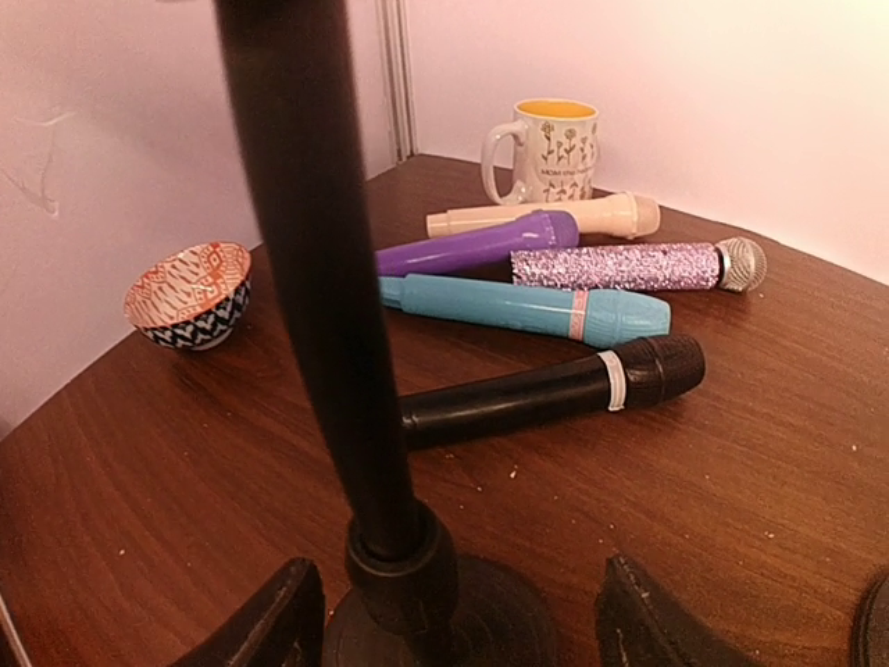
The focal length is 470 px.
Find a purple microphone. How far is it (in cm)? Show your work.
Location: (542, 229)
Opposite edges: (474, 231), (481, 264)
Apparent span = sqrt((481 - 474)^2 + (264 - 231)^2) = 34 px
Real span: about 2.9 cm
Depth = focal length * real span / apparent span = 470 * 2.9 / 34 = 40.1 cm
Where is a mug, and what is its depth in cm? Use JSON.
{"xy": [550, 131], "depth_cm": 41.2}
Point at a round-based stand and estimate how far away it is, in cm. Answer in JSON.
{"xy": [502, 624], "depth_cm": 18.3}
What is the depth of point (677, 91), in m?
0.459
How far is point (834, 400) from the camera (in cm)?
27.8
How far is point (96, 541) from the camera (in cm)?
22.1
